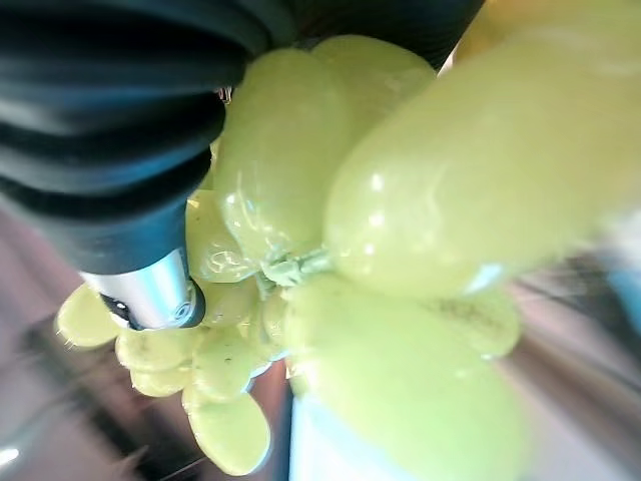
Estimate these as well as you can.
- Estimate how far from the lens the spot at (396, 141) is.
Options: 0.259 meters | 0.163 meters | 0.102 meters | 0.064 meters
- 0.064 meters
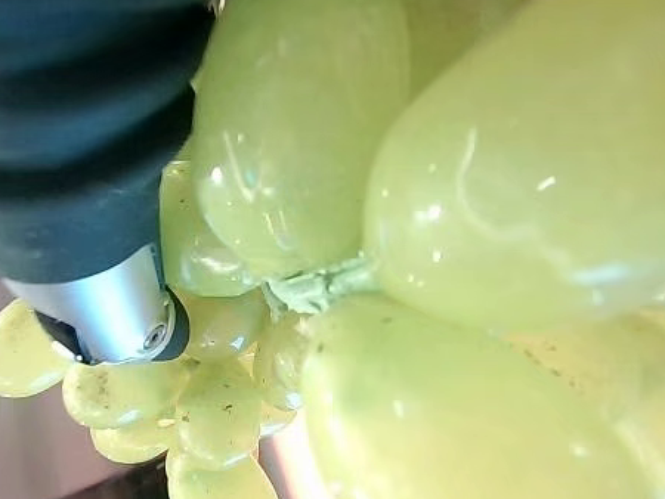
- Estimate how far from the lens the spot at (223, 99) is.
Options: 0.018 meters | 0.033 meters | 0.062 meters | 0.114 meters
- 0.062 meters
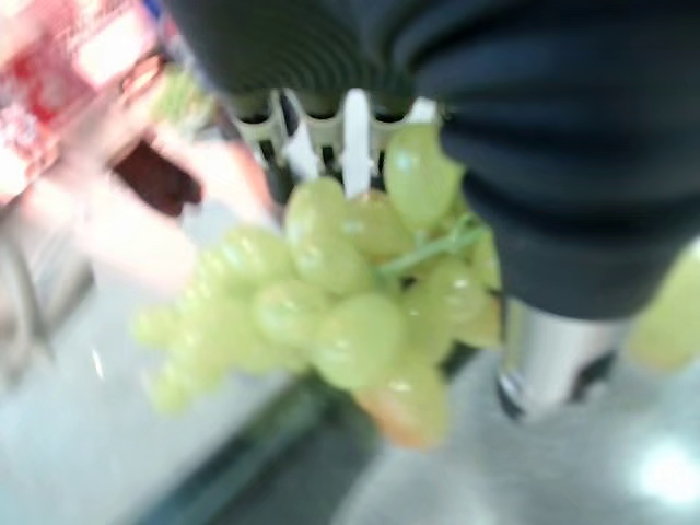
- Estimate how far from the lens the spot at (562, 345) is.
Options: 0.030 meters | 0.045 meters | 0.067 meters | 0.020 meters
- 0.067 meters
